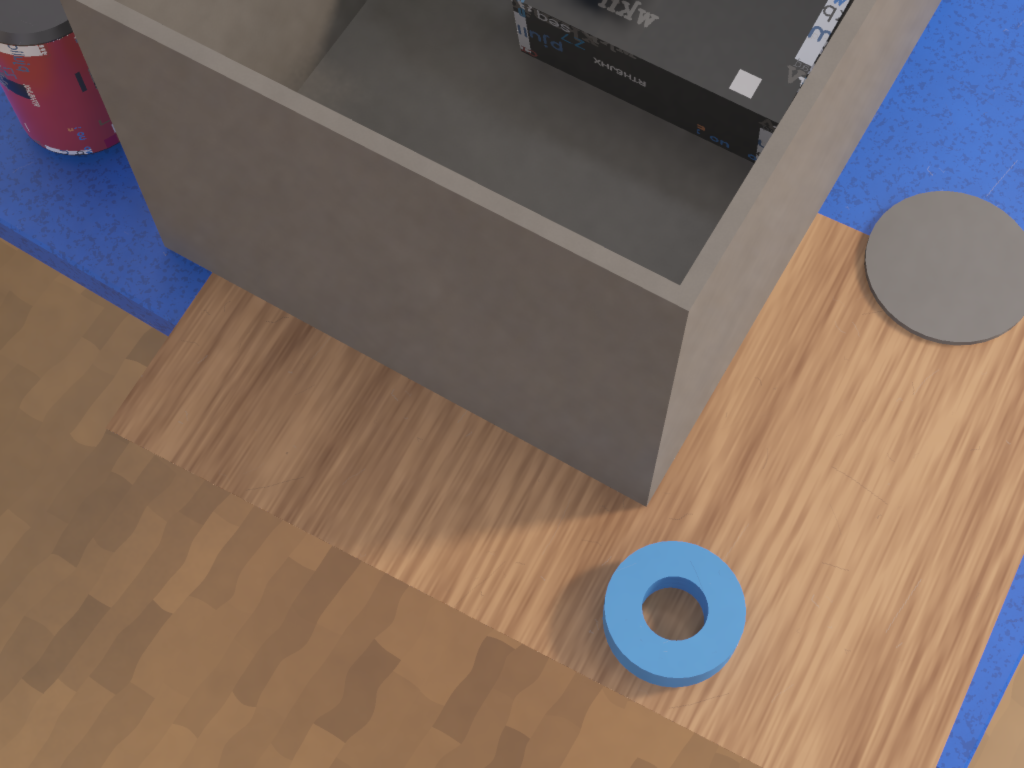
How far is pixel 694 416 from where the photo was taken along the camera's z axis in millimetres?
791

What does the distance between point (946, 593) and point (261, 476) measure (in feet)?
1.147

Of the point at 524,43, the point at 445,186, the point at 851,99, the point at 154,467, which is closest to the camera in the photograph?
the point at 445,186

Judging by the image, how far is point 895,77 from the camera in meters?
0.891

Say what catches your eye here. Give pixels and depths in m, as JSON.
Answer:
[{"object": "coaster", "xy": [948, 267], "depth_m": 0.842}]

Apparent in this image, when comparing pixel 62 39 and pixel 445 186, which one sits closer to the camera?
pixel 445 186

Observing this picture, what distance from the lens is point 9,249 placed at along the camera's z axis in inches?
75.17

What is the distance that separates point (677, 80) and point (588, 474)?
21.5cm

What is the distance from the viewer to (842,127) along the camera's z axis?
2.513 feet

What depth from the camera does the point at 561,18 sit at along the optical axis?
83.7cm

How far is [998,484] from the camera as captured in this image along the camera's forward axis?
31.31 inches

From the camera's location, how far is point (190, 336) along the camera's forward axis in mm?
832

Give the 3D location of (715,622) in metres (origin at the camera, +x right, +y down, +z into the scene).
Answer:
(0.098, 0.114, 0.747)

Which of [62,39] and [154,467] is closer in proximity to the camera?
[62,39]

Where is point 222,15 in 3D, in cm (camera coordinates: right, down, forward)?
(-14.4, -18.3, 77.4)

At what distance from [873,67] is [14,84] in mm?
442

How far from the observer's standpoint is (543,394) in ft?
2.424

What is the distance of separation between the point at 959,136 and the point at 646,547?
1.026 feet
